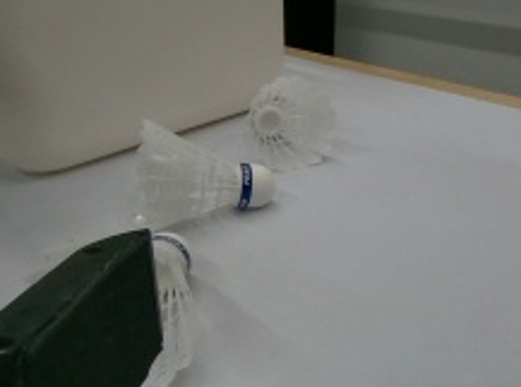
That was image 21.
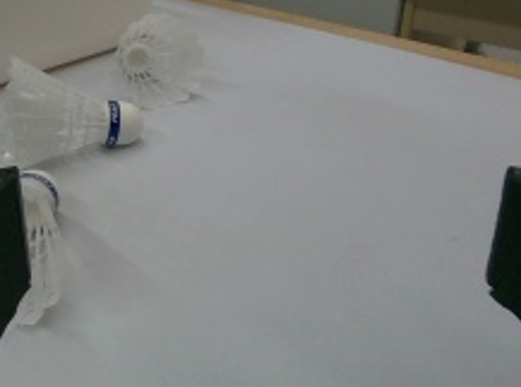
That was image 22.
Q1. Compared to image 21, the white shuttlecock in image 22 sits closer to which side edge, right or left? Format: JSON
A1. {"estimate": "left"}

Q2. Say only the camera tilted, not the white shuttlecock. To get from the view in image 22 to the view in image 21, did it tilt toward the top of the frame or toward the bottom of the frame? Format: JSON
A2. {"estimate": "toward the top of the frame"}

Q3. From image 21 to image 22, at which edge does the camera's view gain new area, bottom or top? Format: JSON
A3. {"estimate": "bottom"}

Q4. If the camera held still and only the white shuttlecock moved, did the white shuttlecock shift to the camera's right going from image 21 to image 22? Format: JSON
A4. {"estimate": "no"}

